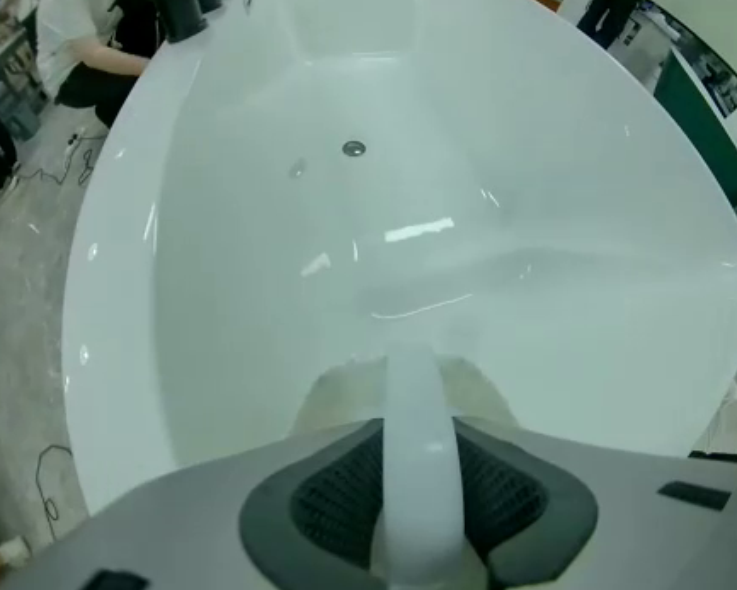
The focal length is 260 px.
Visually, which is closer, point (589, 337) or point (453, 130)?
point (589, 337)

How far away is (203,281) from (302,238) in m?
0.235

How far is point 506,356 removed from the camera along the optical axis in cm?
43.9

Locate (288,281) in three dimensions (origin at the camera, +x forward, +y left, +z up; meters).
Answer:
(0.526, 0.164, 0.028)

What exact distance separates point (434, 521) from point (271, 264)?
0.537 metres

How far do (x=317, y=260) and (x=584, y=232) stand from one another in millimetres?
600

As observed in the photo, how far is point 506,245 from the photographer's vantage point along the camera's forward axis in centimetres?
56.8

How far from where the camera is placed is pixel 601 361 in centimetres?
38.5

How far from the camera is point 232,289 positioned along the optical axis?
514 mm

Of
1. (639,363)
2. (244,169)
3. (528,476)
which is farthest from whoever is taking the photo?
(244,169)

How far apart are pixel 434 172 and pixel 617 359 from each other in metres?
0.645

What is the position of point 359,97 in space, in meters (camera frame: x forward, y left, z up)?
(0.747, 0.047, 0.659)

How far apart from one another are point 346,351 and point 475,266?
34.4cm

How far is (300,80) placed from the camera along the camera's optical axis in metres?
0.760

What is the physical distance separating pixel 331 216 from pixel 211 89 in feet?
2.506

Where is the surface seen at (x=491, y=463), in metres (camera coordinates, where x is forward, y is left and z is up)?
(0.067, -0.037, -0.054)

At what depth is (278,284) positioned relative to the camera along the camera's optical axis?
0.522 m

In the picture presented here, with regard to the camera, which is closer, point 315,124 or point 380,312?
point 380,312

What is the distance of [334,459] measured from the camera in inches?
2.95

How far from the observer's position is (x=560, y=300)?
18.20 inches

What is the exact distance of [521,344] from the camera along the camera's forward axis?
445 mm

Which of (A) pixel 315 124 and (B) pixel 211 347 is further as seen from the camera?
(A) pixel 315 124

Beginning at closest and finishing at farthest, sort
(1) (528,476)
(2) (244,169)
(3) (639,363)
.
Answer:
(1) (528,476), (3) (639,363), (2) (244,169)
